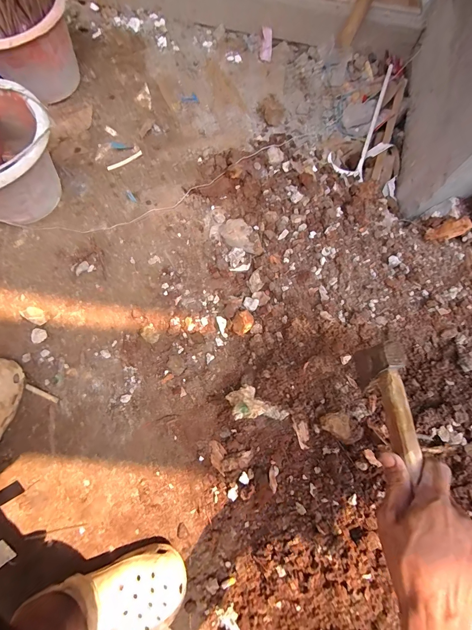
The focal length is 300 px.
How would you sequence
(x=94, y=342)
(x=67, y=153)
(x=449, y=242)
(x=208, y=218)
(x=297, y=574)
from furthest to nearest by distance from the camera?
(x=67, y=153), (x=208, y=218), (x=94, y=342), (x=449, y=242), (x=297, y=574)

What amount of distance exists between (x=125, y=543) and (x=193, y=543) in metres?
0.112

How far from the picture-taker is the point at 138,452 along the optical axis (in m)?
0.533

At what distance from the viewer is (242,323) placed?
0.554 metres

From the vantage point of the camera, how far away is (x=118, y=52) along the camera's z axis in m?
0.778

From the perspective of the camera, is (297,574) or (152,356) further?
(152,356)

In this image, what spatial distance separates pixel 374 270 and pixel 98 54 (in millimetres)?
879

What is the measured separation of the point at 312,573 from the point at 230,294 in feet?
1.486

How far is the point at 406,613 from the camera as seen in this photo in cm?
24.2

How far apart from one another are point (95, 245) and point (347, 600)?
2.407 feet

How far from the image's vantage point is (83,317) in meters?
0.600

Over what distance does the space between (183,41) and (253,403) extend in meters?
0.941

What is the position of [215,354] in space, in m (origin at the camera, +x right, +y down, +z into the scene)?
(-0.038, 0.075, 0.568)

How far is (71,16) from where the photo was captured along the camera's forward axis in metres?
0.756

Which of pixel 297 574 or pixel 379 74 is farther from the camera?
pixel 379 74

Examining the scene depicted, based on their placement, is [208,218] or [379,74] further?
[379,74]

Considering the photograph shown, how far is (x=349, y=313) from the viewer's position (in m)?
0.500

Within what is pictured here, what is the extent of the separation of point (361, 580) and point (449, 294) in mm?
417

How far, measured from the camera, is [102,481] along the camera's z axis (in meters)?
0.512

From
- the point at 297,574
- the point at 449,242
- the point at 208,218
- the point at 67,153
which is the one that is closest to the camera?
the point at 297,574

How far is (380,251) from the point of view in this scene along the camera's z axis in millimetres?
541

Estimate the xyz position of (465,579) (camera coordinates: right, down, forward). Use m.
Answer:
(0.195, 0.225, 0.253)

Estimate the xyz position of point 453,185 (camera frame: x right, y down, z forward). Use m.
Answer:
(0.395, -0.235, 0.539)
